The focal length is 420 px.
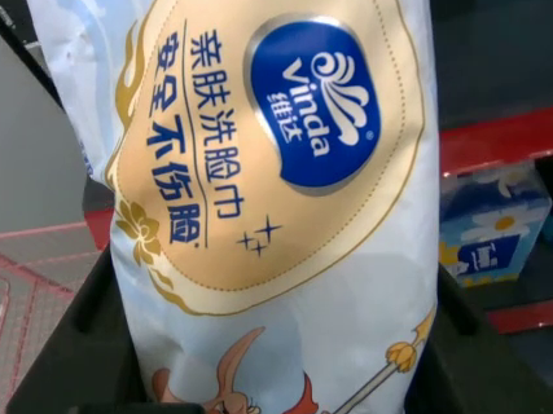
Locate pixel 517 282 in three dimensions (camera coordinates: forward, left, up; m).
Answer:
(0.698, -0.362, -0.117)

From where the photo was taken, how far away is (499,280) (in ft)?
2.257

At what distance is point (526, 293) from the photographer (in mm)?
688

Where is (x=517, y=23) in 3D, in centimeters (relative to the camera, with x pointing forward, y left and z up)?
(42.1, -21.3, 16.4)

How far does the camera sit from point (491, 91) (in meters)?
0.377

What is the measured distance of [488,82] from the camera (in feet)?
1.258

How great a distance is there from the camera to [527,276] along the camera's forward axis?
2.305 ft

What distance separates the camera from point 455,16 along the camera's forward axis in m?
0.444

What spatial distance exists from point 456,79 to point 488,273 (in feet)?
1.249

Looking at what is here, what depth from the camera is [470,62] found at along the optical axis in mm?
401

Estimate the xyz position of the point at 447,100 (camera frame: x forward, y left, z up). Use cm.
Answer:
(37.7, -13.8, 8.7)

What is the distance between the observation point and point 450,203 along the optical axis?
56.8 centimetres

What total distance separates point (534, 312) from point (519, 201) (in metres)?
0.222

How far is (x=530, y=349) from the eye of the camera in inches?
39.15
